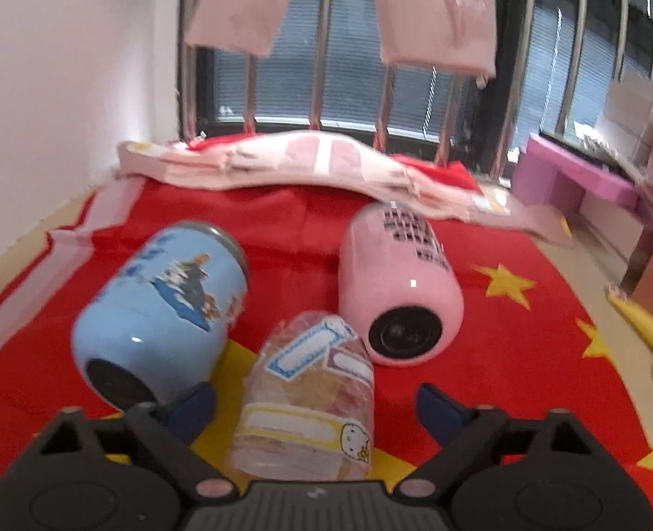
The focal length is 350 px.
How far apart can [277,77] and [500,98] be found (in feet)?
1.509

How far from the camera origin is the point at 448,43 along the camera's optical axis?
0.454 metres

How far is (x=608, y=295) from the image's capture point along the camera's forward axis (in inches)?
13.69

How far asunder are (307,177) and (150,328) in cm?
34.2

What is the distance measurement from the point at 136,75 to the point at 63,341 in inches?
25.36

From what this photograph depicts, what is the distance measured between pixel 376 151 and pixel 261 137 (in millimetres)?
225

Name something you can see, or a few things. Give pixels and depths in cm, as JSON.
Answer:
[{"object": "pink cup", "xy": [403, 285], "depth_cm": 19.2}, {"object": "folded pink cloth", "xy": [297, 164], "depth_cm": 49.9}, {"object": "blue cup", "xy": [162, 308], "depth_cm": 14.9}, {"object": "red flag cloth", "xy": [525, 379], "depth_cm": 22.2}]

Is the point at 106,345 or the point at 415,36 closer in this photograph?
the point at 106,345

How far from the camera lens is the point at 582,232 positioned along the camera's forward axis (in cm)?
50.2

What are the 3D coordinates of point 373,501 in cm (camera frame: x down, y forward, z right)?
(4.0, 4.9, 0.8)

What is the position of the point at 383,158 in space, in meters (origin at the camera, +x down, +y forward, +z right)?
(-0.192, 0.593, 0.102)

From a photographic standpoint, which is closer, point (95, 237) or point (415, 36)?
point (95, 237)

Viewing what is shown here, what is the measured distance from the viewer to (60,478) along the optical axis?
41 mm

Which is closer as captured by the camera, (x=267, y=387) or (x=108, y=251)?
(x=267, y=387)

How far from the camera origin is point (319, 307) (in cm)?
27.0

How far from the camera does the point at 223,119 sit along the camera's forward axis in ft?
2.300

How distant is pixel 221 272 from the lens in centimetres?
19.3

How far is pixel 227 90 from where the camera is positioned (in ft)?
2.240
